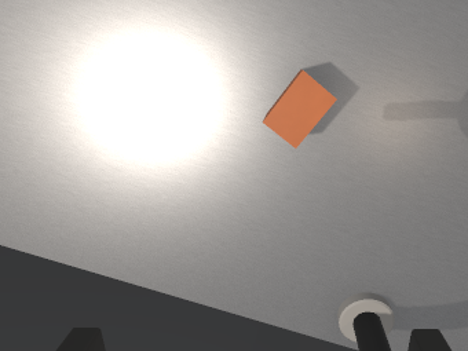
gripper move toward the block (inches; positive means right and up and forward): 1, 2, 11
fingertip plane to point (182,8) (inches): 14
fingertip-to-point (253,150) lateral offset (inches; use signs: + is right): -1
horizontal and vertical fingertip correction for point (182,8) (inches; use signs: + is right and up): -4, 6
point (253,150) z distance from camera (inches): 18
